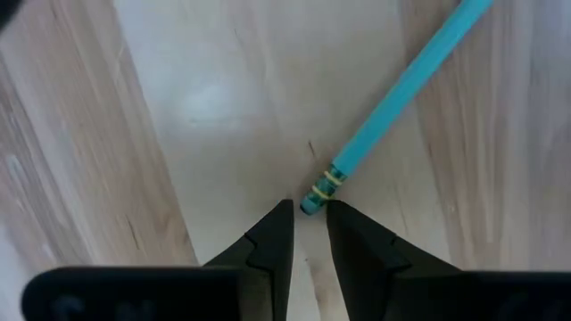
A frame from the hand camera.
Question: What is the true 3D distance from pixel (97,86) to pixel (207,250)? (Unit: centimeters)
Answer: 7.0

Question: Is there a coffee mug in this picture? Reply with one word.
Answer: No

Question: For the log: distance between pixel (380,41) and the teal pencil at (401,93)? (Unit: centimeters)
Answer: 1.8

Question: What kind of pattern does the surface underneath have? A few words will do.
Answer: Wood grain in planks

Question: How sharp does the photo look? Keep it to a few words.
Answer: Slightly blurry

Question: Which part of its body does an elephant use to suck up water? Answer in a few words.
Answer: Its trunk

